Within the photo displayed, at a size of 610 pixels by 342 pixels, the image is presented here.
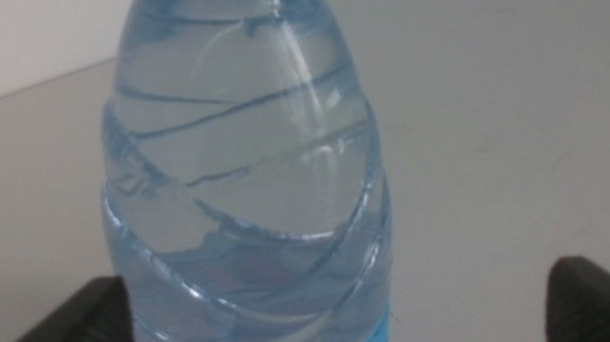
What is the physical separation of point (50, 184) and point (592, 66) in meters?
0.28

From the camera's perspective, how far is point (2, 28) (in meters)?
0.35

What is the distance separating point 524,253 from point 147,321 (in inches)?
5.57

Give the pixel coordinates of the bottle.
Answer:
(247, 182)

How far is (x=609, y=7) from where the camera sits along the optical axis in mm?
456

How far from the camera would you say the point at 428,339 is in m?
0.26

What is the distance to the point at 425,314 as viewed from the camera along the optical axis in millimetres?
265

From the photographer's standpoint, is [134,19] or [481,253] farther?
[134,19]

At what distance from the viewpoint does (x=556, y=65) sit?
1.313 ft

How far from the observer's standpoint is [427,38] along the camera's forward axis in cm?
42.6

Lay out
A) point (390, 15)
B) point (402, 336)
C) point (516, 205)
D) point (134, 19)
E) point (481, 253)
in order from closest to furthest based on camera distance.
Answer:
point (402, 336), point (481, 253), point (516, 205), point (134, 19), point (390, 15)

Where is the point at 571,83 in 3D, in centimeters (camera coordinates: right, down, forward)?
(13.8, -4.5, 38.5)

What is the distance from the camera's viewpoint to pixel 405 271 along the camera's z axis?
28.1 centimetres

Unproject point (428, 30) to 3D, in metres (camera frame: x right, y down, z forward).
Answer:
(0.073, -0.083, 0.435)

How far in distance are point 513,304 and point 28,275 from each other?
177 millimetres

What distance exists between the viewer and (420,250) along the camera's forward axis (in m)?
0.29

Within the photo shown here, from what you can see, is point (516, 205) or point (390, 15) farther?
point (390, 15)

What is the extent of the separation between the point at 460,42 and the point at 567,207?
145mm
